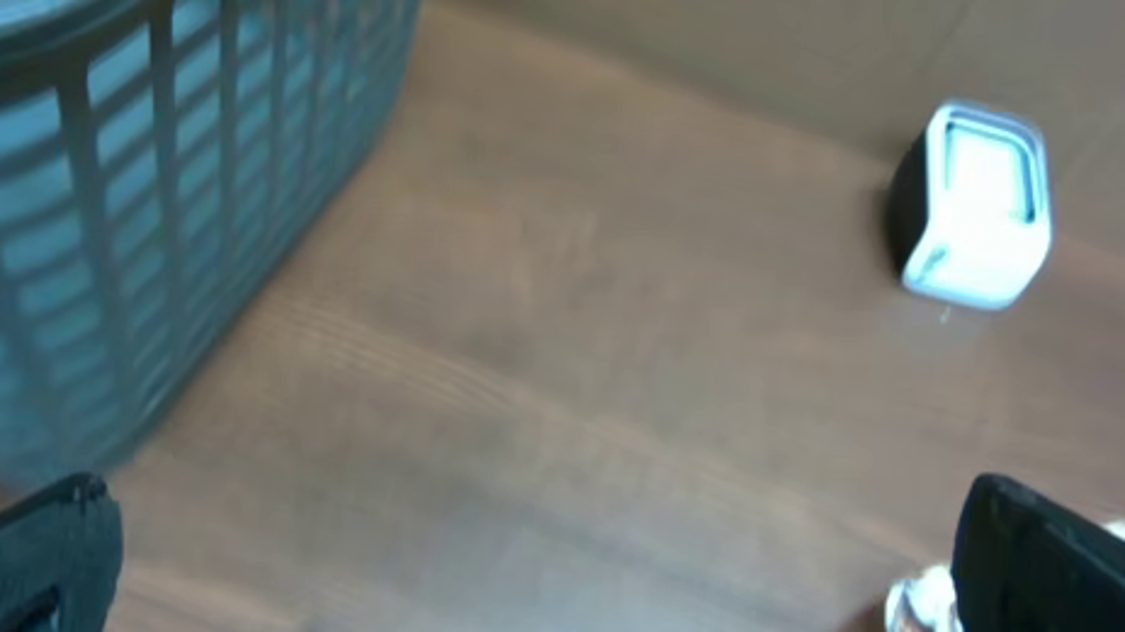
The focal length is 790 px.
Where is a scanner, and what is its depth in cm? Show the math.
Position in the image: (977, 202)
Edge pixels: (948, 302), (995, 113)
Apparent size = sqrt((995 - 948)^2 + (302 - 113)^2) = 195 px
True size: about 15.0 cm
Depth = focal length * true size / apparent size = 790 * 15.0 / 195 = 60.8 cm
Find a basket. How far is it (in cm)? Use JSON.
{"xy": [40, 91], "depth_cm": 19.2}
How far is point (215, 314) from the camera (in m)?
0.373
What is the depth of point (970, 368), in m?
0.540
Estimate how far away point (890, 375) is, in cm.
52.1
